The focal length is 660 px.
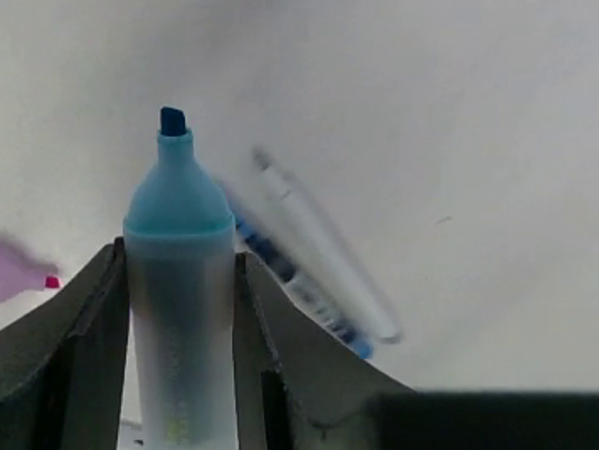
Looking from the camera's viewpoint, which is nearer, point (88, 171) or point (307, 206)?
point (88, 171)

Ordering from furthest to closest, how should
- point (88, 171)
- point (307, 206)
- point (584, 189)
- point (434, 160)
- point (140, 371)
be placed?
point (584, 189) > point (434, 160) > point (307, 206) > point (88, 171) > point (140, 371)

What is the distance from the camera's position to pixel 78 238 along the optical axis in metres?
0.242

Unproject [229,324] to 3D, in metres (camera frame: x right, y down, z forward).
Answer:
(-0.016, 0.022, 0.149)

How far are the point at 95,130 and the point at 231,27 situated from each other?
0.063 metres

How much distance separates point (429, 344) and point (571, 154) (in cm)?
10.9

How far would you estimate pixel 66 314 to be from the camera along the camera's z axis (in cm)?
9.9

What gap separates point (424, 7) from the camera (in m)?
0.269

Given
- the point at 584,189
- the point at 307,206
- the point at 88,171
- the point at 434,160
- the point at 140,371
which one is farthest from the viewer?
the point at 584,189

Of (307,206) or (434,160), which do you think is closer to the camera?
(307,206)

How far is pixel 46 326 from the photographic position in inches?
3.70

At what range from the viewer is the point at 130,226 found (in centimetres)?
13.4

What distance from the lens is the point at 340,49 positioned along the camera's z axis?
26.1 cm

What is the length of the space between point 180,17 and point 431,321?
17.8 cm

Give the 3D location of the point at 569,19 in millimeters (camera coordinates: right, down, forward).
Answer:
(116, -89, 297)

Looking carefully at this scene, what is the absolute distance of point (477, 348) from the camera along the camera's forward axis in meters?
0.332

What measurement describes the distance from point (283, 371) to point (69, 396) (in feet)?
0.087

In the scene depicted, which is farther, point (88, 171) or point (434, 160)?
point (434, 160)

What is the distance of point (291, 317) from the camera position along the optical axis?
10.4 centimetres

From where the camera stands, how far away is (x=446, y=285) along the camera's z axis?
1.031 ft

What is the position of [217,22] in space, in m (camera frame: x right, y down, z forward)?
(-0.030, -0.075, 0.239)

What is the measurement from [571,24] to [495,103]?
4.8 centimetres

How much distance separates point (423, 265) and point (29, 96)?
0.183m
